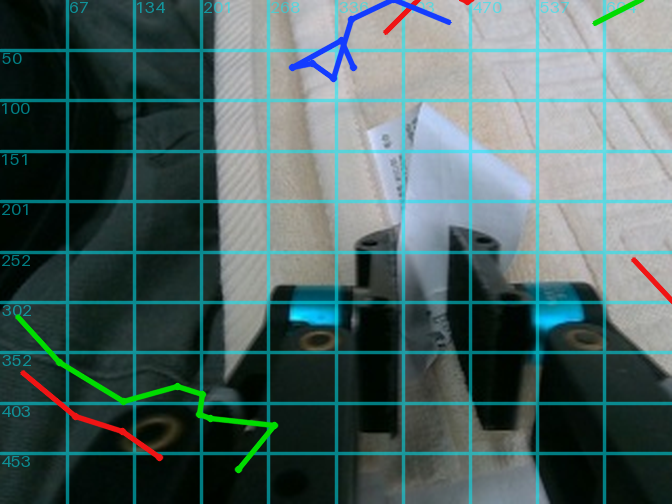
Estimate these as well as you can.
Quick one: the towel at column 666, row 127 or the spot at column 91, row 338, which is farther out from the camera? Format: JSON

{"result": "spot at column 91, row 338"}

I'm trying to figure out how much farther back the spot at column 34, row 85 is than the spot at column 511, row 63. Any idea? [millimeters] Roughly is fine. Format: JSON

{"result_mm": 73}

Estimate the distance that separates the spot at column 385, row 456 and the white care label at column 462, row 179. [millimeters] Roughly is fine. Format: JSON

{"result_mm": 64}

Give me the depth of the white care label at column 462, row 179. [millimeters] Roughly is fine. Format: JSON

{"result_mm": 108}

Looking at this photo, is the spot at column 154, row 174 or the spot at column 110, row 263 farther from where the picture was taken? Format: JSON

{"result": "spot at column 154, row 174"}

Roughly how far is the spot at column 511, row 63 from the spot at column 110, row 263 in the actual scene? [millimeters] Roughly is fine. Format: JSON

{"result_mm": 175}

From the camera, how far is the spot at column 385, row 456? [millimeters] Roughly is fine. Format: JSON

{"result_mm": 87}

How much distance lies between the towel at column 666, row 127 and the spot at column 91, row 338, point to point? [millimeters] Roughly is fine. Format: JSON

{"result_mm": 212}

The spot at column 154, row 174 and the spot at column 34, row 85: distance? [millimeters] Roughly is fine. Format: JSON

{"result_mm": 63}

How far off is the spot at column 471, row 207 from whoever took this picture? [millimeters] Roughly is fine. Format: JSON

{"result_mm": 105}

